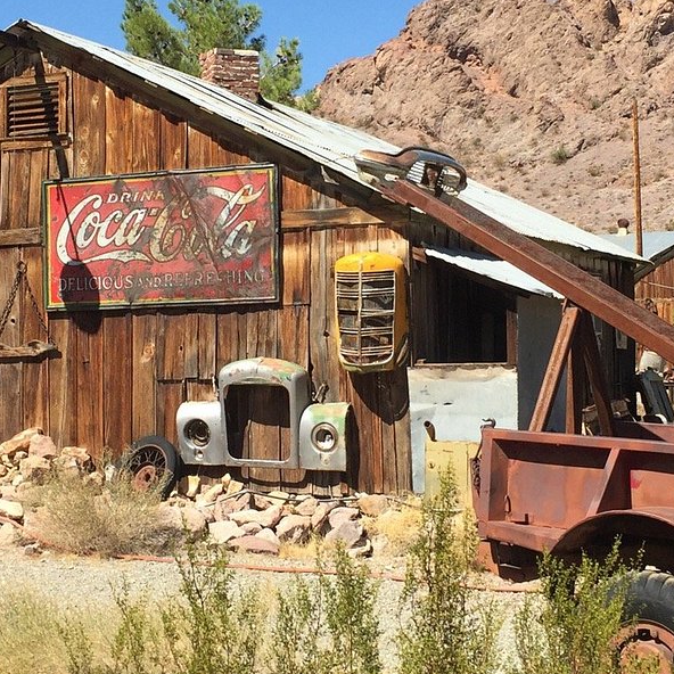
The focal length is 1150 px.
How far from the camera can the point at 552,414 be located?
33.0 ft

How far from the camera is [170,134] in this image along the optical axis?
14.7 metres

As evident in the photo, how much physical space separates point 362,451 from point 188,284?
311 centimetres

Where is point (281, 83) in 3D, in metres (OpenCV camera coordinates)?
(-1.52, -6.97, 31.35)

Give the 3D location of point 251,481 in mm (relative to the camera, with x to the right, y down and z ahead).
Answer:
(-1038, 1731, 14105)

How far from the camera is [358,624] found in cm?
406

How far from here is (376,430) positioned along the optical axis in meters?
13.5

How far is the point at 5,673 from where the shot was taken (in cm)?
666

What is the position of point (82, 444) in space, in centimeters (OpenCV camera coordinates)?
(-334, 140, 1531)

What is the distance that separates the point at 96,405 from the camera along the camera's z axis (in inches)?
598

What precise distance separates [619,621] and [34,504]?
32.1 ft

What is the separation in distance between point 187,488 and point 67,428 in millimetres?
2124

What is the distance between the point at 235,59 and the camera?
1875 centimetres

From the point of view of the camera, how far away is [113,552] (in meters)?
11.6

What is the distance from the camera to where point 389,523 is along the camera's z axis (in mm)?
12485

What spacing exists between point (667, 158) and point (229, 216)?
6554cm

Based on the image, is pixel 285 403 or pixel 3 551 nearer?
pixel 3 551

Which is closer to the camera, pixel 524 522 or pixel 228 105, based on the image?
pixel 524 522

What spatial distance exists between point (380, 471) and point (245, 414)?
1.88 metres

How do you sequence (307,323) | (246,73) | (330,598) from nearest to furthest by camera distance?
(330,598), (307,323), (246,73)

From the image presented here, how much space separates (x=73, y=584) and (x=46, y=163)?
7.20 m

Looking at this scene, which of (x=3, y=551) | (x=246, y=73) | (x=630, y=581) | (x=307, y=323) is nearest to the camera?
(x=630, y=581)

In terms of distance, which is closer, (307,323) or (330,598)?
(330,598)
